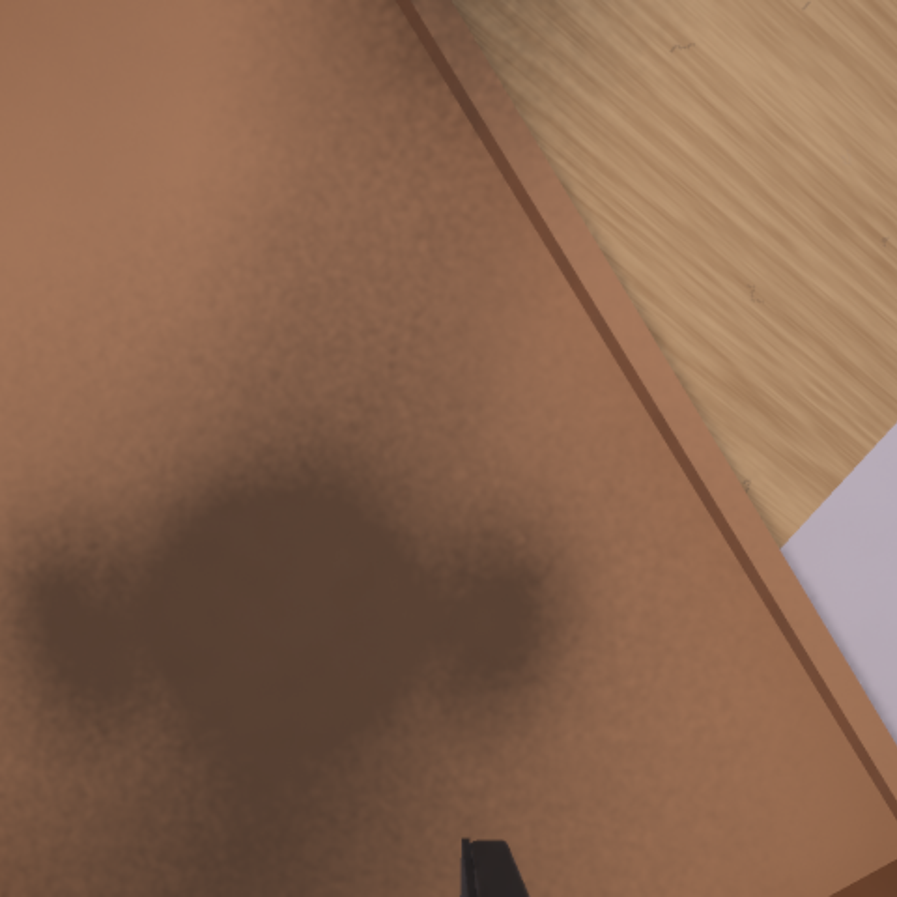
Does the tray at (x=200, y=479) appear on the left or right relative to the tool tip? left
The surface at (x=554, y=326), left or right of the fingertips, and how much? 57 millimeters right
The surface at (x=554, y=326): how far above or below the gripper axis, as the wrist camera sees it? 63 millimeters up
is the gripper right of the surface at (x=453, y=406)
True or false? false
